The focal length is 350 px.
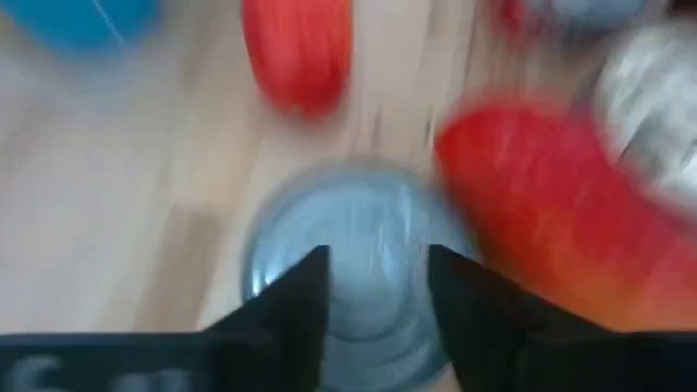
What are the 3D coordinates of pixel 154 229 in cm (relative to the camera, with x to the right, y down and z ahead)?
(-9.2, 1.4, 16.3)

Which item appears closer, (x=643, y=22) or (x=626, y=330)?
(x=626, y=330)

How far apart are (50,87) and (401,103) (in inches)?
7.38

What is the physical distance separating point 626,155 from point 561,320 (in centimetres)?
10.8

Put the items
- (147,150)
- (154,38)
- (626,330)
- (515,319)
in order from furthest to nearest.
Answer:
1. (154,38)
2. (147,150)
3. (626,330)
4. (515,319)

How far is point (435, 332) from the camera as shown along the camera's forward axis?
12.5 centimetres

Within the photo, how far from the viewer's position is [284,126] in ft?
0.598

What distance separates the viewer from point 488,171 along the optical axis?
128 millimetres

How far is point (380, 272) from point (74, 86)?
0.624ft

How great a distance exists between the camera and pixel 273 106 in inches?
7.18

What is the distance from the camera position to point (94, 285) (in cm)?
15.4

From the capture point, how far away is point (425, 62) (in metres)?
0.197

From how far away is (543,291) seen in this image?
130mm

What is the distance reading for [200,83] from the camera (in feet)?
0.622

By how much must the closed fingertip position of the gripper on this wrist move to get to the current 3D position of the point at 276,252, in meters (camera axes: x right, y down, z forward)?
(-0.038, 0.000, 0.021)

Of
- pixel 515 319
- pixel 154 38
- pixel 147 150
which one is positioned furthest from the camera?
pixel 154 38

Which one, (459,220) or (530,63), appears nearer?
(459,220)

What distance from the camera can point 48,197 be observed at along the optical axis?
0.547 ft

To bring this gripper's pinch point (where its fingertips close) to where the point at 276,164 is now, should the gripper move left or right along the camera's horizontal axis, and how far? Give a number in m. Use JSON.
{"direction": "left", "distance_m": 0.047}

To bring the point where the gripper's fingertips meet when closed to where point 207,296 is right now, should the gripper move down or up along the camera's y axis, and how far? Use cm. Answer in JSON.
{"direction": "down", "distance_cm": 2.4}

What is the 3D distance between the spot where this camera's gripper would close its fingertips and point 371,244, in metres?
0.024

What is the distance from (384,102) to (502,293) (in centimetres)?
13.6

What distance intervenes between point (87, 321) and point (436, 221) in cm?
15.3

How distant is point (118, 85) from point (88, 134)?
31mm

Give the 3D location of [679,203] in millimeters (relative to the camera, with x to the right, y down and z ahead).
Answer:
(118, 1, 126)

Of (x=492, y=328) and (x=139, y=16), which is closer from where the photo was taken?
(x=492, y=328)

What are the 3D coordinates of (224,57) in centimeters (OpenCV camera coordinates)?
(-7.0, -7.9, 19.5)
